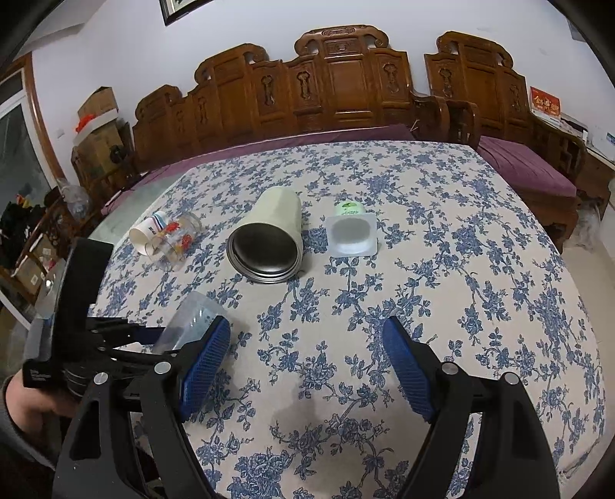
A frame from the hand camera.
### distance camera the point at (461, 230)
(Unit: m) Just the number.
0.307

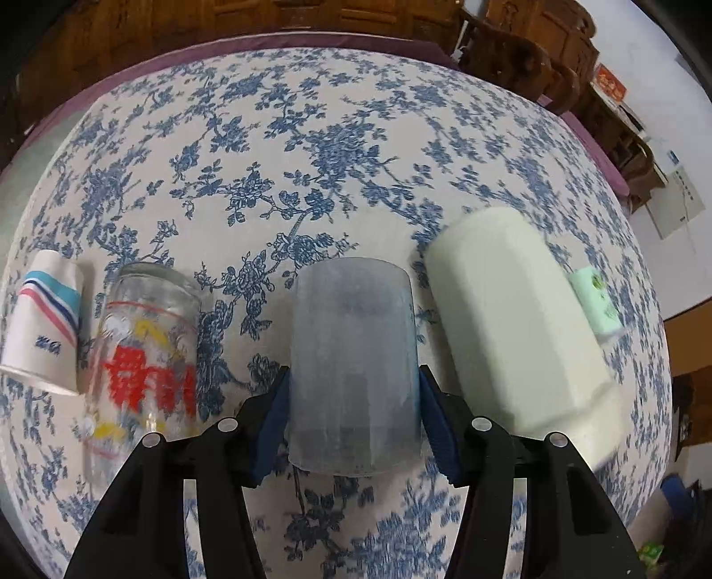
### distance camera the point at (450, 417)
(Unit: m) Just the number.
0.081

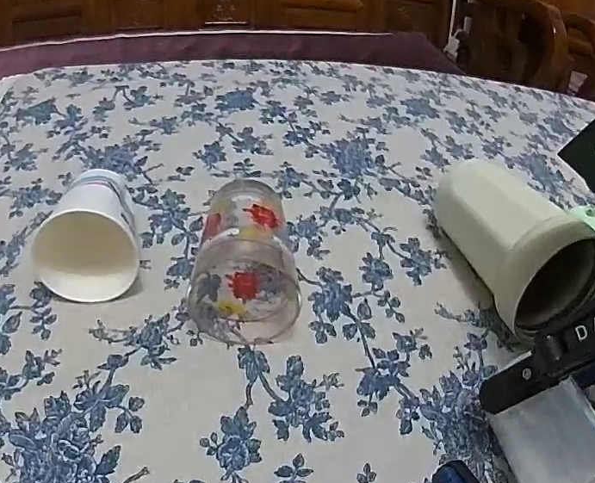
### distance camera the point at (293, 104)
(Unit: m) Just the number.
0.617

